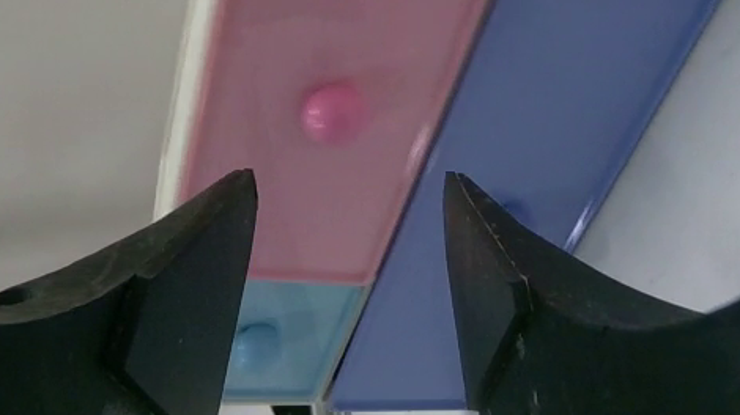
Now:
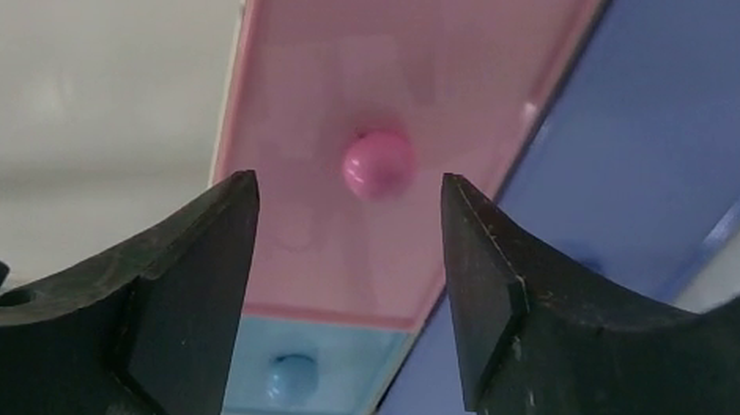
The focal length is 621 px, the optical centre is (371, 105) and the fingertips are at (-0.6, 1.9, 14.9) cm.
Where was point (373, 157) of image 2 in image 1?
[330, 107]
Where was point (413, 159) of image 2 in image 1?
[363, 110]
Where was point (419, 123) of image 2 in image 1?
[368, 78]
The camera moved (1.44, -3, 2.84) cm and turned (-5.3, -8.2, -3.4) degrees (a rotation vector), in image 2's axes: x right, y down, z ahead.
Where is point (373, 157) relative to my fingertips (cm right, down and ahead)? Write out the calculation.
Match in image 1: (330, 107)
Lens distortion: small
Corrected for the turn = (330, 107) rotated by (5.3, 8.2, 3.4) degrees = (421, 50)
Disparity in y = 50 − 157 = -107 px
Pixels from centre = 50 − 105 = -55 px
Depth = (focal length × move down − pixels from centre × move ahead) ÷ disparity = (621 × (-3) − (-55) × 2.84) ÷ (-107) = (-1863 − (-156.2)) ÷ (-107) = -1706.8 ÷ (-107) = 16.0 cm
Right of the camera = (x − centre x) × depth ÷ focal length = (373 − 371) × 16.0 ÷ 621 = 0.1 cm
Down from the camera = (y − centre y) × depth ÷ focal length = (157 − 105) × 16.0 ÷ 621 = 1.3 cm
From the fingertips = (right, down, depth) − fingertips = (0.1, 1.3, 16.0) − (-0.6, 1.9, 14.9) = (0.7, -0.6, 1.1) cm
Between the fingers? maybe
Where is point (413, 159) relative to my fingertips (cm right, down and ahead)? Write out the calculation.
Match in image 1: (363, 110)
Lens distortion: small
Corrected for the turn = (363, 110) rotated by (5.3, 8.2, 3.4) degrees = (454, 54)
Disparity in y = 54 − 159 = -105 px
Pixels from centre = 54 − 105 = -51 px
Depth = (focal length × move down − pixels from centre × move ahead) ÷ disparity = (621 × (-3) − (-51) × 2.84) ÷ (-105) = (-1863 − (-144.84)) ÷ (-105) = -1718.16 ÷ (-105) = 16.4 cm
Right of the camera = (x − centre x) × depth ÷ focal length = (413 − 371) × 16.4 ÷ 621 = 1.1 cm
Down from the camera = (y − centre y) × depth ÷ focal length = (159 − 105) × 16.4 ÷ 621 = 1.4 cm
From the fingertips = (right, down, depth) − fingertips = (1.1, 1.4, 16.4) − (-0.6, 1.9, 14.9) = (1.7, -0.5, 1.5) cm
Between the fingers? maybe
